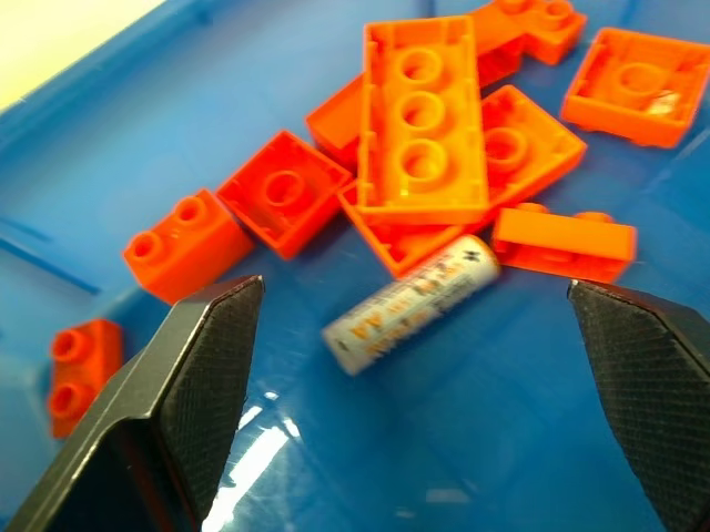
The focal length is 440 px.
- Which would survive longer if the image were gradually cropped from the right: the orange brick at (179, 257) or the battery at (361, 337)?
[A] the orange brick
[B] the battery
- A
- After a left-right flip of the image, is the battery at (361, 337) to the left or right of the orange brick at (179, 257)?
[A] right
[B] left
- B
